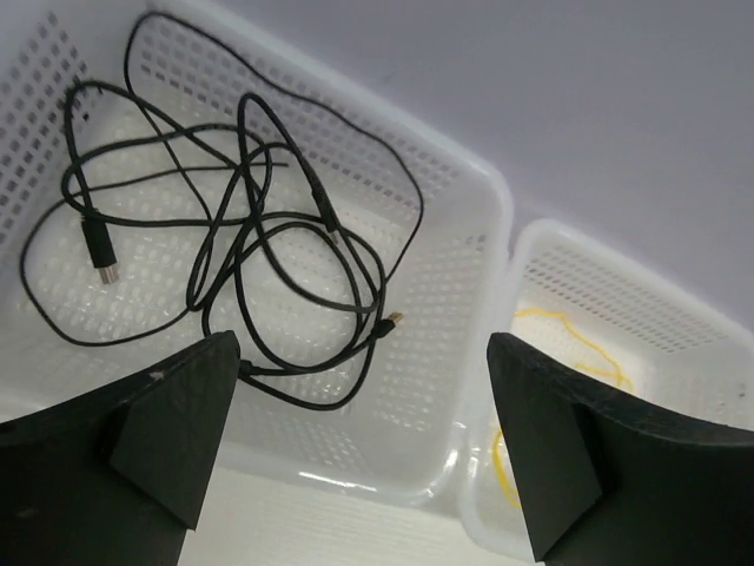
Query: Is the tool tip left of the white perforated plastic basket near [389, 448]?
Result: yep
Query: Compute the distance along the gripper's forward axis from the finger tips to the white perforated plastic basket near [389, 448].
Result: 4.4 cm
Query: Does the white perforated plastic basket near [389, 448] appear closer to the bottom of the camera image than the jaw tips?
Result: yep
